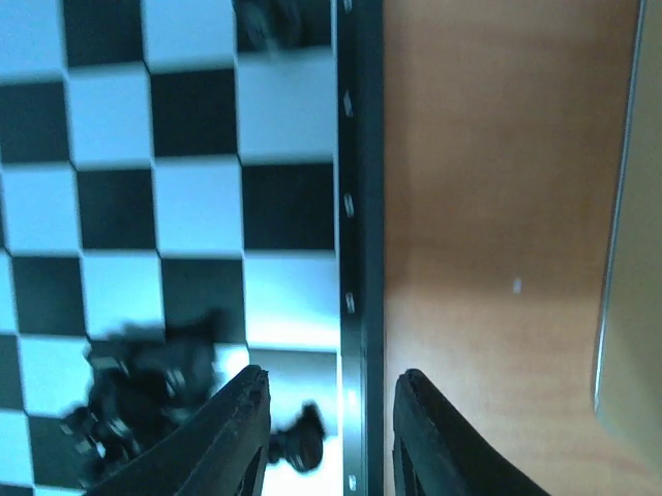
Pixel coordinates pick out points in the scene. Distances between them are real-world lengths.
> From point column 656, row 252, how far is point column 624, row 308?
0.8 inches
> Tell me the distance from the camera to point column 656, row 252.
4.6 inches
> What is the distance between point column 381, row 188 and point column 29, row 208, measured point to point?
5.1 inches
> Can you see whether point column 29, row 208 or point column 624, row 308 is farther from the camera?
point column 29, row 208
